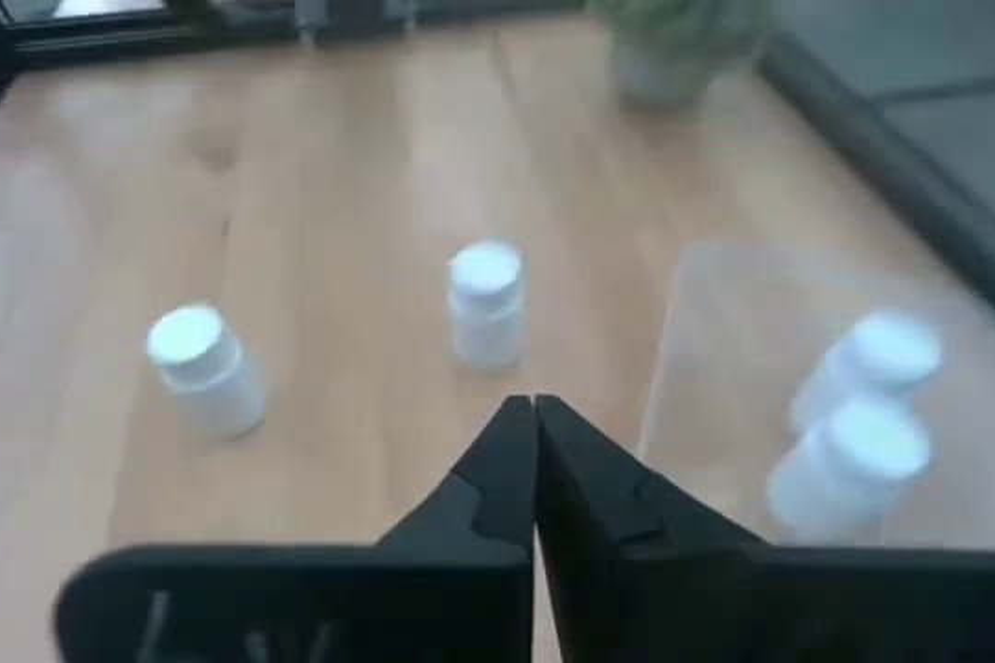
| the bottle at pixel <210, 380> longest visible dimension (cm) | 7.4 |
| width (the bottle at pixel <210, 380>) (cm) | 4.0 |
